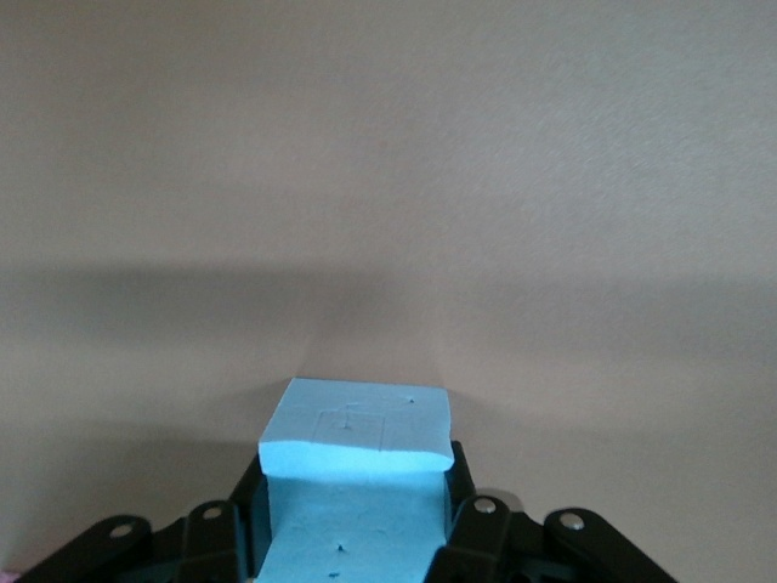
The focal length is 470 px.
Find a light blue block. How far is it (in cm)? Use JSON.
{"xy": [357, 456], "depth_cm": 12.9}
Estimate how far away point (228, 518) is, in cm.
11.1
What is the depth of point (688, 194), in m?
0.175
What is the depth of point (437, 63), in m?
0.170
